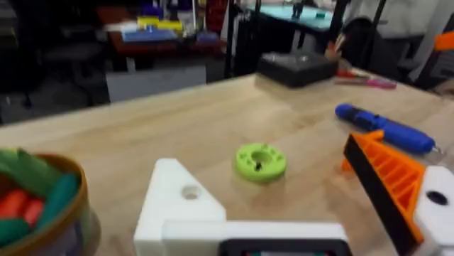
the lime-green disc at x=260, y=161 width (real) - 0.087 metres
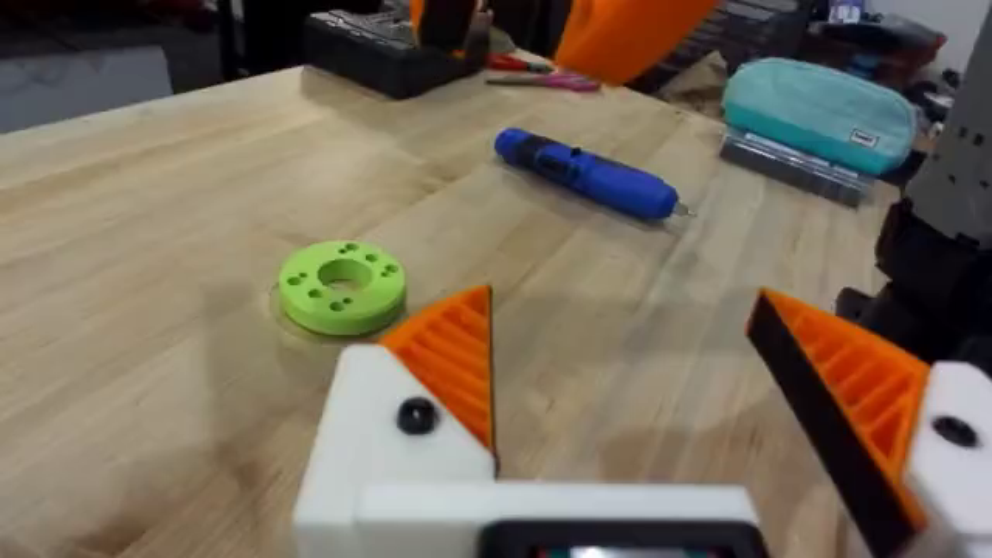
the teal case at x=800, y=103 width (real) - 0.113 metres
